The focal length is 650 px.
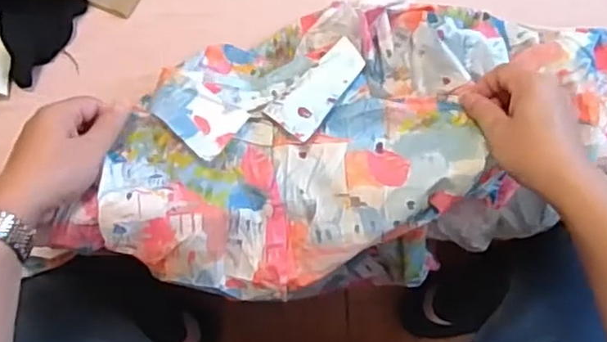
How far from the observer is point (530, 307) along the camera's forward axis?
0.669 metres

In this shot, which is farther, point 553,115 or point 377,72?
point 377,72

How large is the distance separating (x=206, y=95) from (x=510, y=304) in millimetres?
388

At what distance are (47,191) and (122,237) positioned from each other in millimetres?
72

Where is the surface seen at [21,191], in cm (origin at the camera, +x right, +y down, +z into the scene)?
(-21.2, 1.6, 48.8)

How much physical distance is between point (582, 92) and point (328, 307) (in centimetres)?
65.9

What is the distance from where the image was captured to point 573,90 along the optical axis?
60.8cm

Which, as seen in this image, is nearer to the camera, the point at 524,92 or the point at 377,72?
the point at 524,92

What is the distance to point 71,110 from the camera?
21.28 inches

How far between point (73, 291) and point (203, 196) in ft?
0.720

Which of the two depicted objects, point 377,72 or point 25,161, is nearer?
point 25,161

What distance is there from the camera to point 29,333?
61.6cm

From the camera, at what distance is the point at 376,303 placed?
1.131 m

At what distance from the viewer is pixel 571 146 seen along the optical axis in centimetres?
51.2

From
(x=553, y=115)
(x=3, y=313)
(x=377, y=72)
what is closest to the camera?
(x=3, y=313)

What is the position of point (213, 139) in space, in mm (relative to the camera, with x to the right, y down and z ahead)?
(-78, -27, 562)

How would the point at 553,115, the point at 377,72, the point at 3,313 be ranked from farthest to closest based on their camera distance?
the point at 377,72
the point at 553,115
the point at 3,313

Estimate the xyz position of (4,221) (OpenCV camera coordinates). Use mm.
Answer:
(-218, 37, 472)

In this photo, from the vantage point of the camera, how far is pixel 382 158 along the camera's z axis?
1.856 feet

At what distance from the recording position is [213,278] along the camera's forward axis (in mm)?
568

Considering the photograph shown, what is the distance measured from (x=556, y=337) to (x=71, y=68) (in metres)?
0.562

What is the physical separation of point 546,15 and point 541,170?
32.9 cm

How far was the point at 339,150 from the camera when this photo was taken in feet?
1.901
